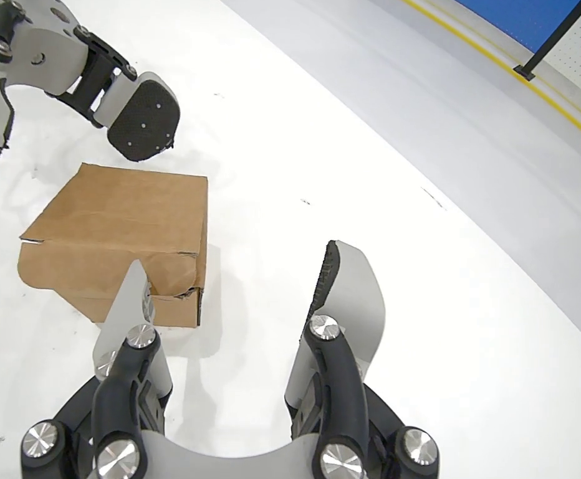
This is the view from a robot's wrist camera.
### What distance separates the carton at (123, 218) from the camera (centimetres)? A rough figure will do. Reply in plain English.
14 centimetres.

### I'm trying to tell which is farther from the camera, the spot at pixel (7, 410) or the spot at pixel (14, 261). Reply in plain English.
The spot at pixel (14, 261) is more distant.

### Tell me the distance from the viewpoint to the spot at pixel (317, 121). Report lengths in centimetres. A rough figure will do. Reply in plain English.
Roughly 38 centimetres.

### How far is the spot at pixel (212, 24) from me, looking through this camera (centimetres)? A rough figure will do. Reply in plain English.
Roughly 44 centimetres from the viewpoint.

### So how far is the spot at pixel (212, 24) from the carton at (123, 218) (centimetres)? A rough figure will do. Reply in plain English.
That's roughly 42 centimetres.

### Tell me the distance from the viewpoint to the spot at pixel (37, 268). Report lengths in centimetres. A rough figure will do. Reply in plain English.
Around 12 centimetres.

